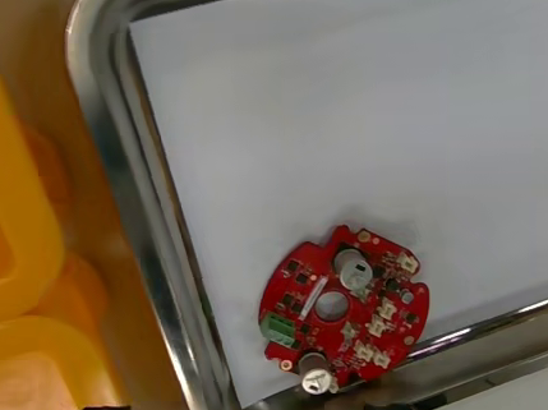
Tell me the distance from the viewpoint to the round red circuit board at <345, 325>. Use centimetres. 27.0 centimetres
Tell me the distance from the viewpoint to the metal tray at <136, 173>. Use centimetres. 20.1 centimetres
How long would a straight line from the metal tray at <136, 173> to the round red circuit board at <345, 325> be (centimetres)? 14.4 centimetres
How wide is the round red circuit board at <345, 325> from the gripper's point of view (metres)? 0.086 metres
